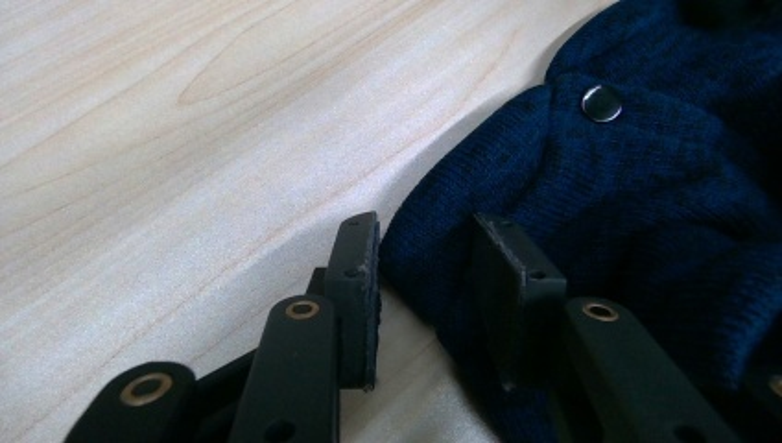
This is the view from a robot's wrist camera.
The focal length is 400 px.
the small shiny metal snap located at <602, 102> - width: 0.4 in
